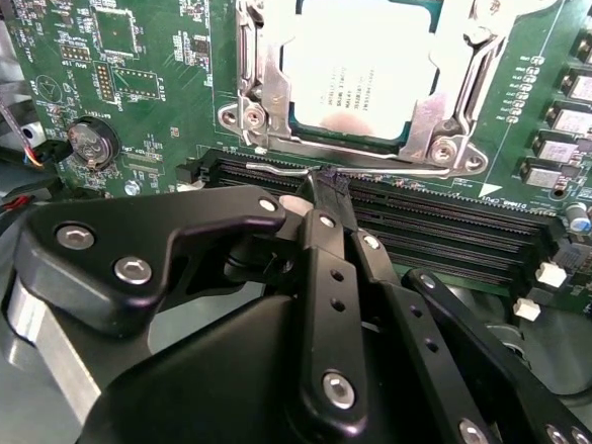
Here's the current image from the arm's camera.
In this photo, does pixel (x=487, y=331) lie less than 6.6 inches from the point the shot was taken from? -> Yes
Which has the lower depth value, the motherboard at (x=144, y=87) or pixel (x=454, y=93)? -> pixel (x=454, y=93)
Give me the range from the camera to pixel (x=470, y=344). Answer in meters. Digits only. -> 0.101
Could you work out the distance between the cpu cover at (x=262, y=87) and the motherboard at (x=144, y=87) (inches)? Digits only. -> 2.1
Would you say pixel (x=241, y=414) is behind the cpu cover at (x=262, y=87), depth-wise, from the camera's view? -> No
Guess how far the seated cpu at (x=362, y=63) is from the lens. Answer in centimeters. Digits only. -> 12.6
